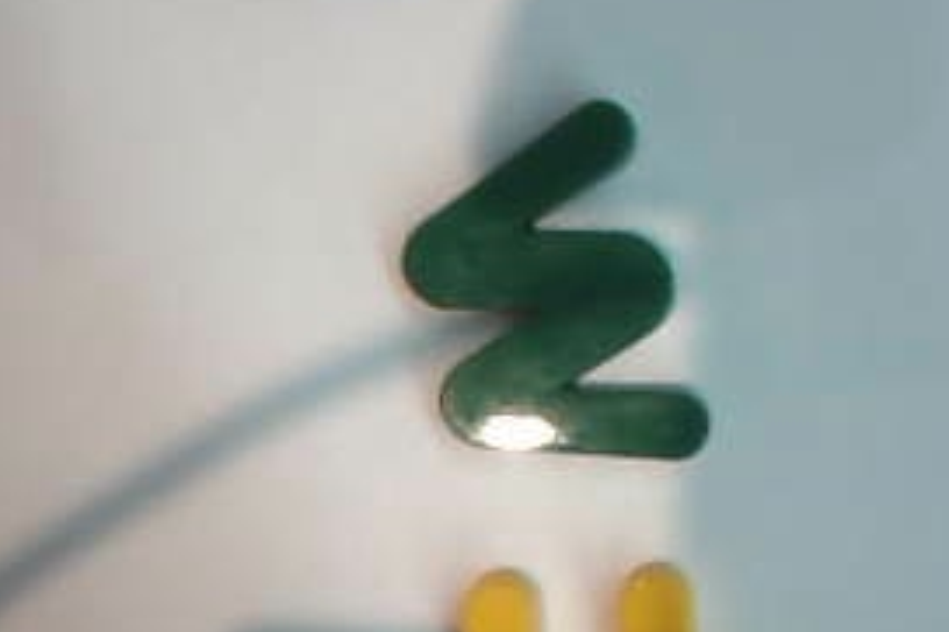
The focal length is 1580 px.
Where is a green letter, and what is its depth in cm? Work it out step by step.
Location: (553, 291)
Edge pixels: (508, 159), (587, 452)
Size in the image = sqrt((587 - 508)**2 + (452 - 159)**2) = 303 px
Actual size ~ 2.7 cm
Distance from the camera = focal length * actual size / size in the image = 1580 * 2.7 / 303 = 14.1 cm
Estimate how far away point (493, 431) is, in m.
0.148
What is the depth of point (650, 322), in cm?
14.2
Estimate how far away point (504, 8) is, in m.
0.143
